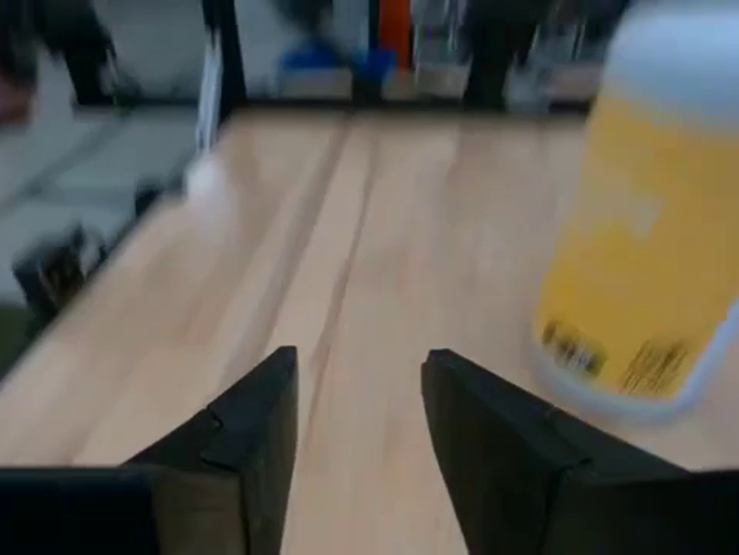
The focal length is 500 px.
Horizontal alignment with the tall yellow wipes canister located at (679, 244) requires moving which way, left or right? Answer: Right.
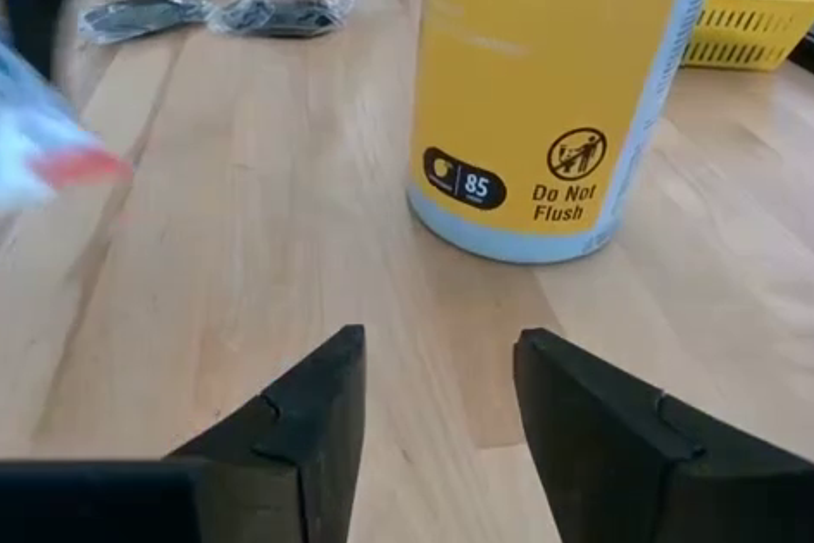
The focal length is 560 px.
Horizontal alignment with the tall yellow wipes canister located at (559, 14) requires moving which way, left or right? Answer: Right.
